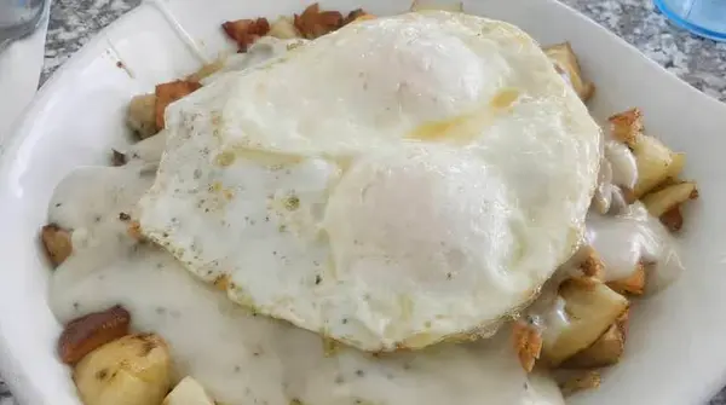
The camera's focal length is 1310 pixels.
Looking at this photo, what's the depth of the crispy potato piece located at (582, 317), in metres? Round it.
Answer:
0.40 metres.
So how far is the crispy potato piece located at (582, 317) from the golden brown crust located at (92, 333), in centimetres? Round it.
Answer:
15 centimetres.
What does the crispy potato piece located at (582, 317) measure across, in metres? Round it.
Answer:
0.02 metres.
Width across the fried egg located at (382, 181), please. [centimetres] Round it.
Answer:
14 centimetres.
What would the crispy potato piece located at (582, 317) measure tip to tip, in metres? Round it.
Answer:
0.03 metres.
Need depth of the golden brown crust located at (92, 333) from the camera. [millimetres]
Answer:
397 millimetres.
